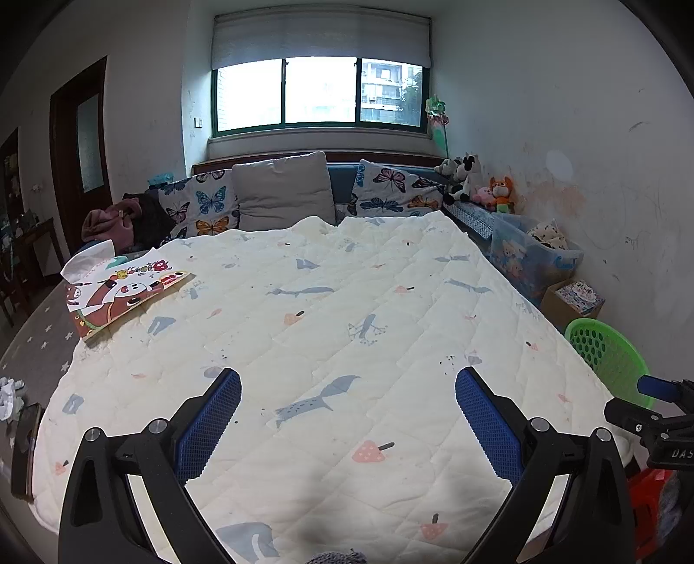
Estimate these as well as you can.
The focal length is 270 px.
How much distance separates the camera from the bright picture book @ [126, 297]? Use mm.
366mm
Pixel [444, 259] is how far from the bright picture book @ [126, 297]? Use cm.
62.7cm
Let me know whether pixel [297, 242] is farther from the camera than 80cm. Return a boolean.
false
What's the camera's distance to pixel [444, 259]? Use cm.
51.8cm
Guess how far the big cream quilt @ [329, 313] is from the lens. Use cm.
36.8cm
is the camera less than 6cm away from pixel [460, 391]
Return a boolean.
false
